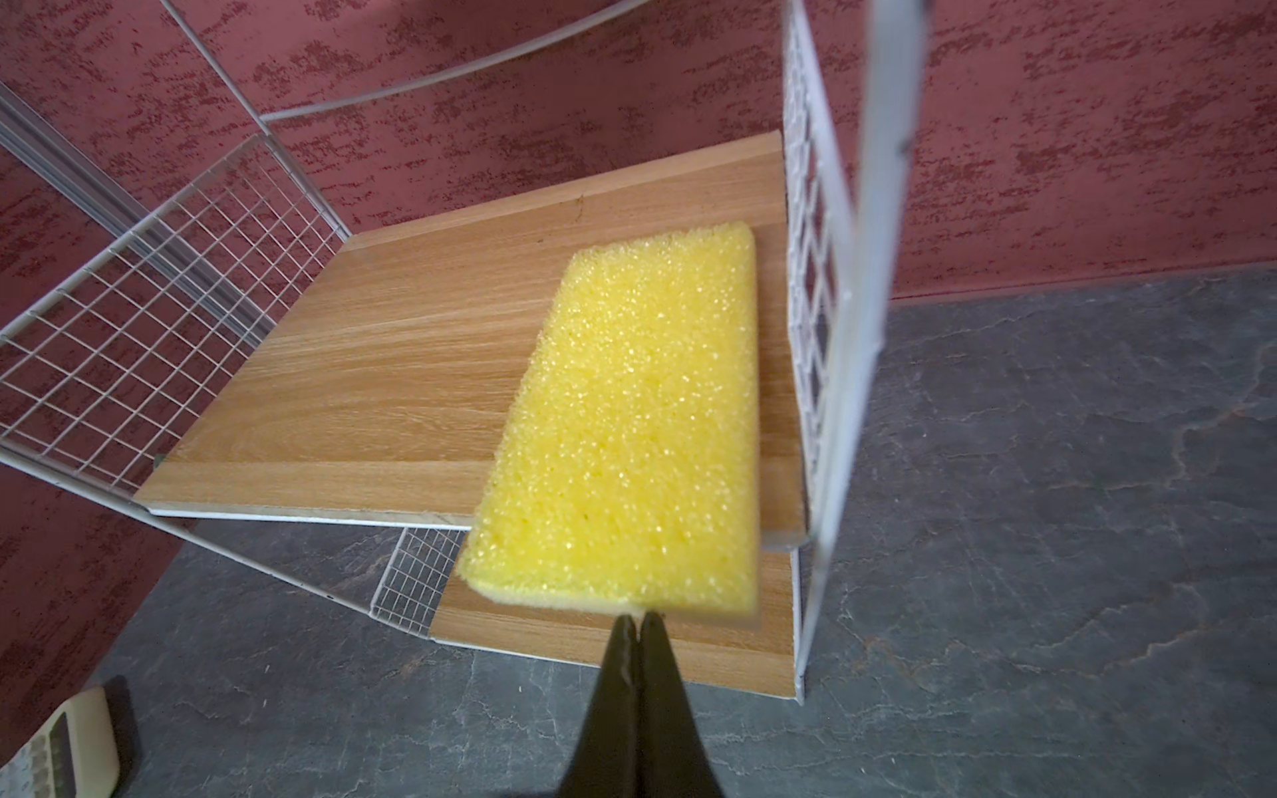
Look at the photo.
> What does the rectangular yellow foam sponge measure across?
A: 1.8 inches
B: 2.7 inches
B
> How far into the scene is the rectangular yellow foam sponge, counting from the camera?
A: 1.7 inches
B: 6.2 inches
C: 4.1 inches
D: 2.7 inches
C
